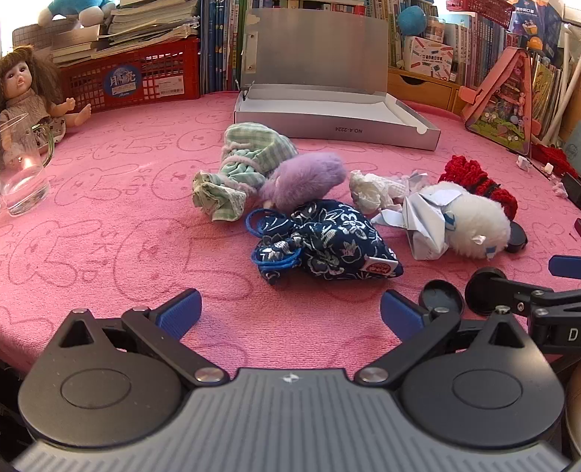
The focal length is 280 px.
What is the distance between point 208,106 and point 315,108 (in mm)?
201

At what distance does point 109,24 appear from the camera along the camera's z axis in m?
0.37

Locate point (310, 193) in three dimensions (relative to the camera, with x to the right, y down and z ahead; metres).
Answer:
(0.013, -0.028, 0.179)

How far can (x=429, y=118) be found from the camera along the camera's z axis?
0.53 meters

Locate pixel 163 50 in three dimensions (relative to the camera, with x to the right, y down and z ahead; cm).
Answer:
(-26.8, -38.6, 44.1)

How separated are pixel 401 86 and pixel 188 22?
49.3 cm

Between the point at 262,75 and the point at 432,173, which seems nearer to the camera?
the point at 432,173

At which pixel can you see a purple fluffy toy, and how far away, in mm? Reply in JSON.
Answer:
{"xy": [303, 179], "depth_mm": 174}

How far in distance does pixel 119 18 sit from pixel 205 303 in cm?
64.2

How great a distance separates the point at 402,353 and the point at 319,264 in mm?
97

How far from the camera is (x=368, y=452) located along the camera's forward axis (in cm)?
3.8

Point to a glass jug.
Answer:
[17, 168]

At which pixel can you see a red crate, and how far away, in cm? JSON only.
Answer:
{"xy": [136, 79], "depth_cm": 47.5}

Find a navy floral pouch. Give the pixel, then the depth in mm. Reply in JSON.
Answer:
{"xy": [329, 242], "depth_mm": 159}

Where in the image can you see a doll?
(28, 94)

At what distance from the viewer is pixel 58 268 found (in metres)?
0.16

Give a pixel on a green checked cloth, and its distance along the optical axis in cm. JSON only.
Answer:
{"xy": [240, 161], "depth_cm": 20.7}

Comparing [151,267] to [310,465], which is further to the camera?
[151,267]

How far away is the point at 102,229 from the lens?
0.643ft

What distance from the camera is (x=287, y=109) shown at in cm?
44.4

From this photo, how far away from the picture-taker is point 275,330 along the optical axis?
0.15 metres

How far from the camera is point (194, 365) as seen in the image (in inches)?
2.53
